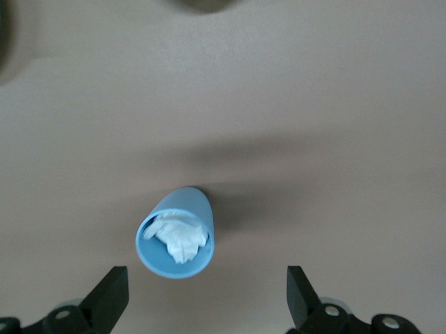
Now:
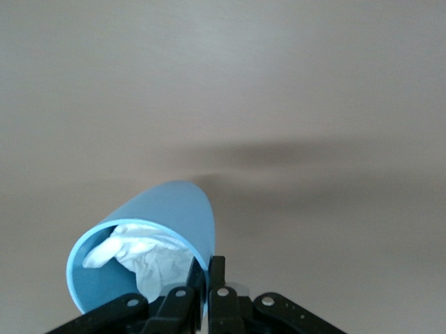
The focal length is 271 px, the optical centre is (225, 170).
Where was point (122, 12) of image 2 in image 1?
[296, 54]
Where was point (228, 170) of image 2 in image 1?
[377, 182]
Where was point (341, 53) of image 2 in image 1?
out of view
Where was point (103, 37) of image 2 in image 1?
[277, 76]
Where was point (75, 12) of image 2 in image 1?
[254, 57]
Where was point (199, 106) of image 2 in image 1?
[356, 130]
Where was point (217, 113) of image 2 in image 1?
[371, 134]
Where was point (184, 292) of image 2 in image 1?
on the gripper
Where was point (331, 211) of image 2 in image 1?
out of view
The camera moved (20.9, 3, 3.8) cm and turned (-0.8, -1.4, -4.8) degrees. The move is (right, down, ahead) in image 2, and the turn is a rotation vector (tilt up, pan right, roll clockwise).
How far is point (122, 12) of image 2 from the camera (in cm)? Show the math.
Same point in image 1: (296, 54)
Lens distortion: small
Without the rotation = (296, 54) rotated by (0.8, 1.4, 4.8) degrees = (313, 55)
Parallax in x = 313 - 122 = 191 px
Pixels from centre = 313 - 225 = 88 px
Depth = (focal length * move right - pixels from centre * move ahead) / parallax = (271 * 20.9 - 88 * 3.8) / 191 = (5663.9 - 334.4) / 191 = 5329.5 / 191 = 27.9 cm
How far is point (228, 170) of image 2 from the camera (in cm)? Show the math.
Same point in image 1: (377, 182)
Lens distortion: small
Without the rotation = (377, 182) rotated by (0.8, 1.4, 4.8) degrees = (384, 191)
Parallax in x = 384 - 228 = 156 px
Pixels from centre = 384 - 225 = 159 px
Depth = (focal length * move right - pixels from centre * move ahead) / parallax = (271 * 20.9 - 159 * 3.8) / 156 = (5663.9 - 604.2) / 156 = 5059.7 / 156 = 32.4 cm
